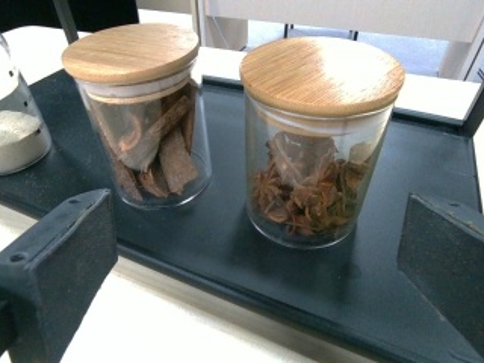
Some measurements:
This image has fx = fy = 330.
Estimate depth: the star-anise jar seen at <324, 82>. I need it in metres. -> 0.129 m.
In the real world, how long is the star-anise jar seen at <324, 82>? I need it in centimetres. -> 10.4 cm.
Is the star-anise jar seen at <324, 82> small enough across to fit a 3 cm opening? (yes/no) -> No.
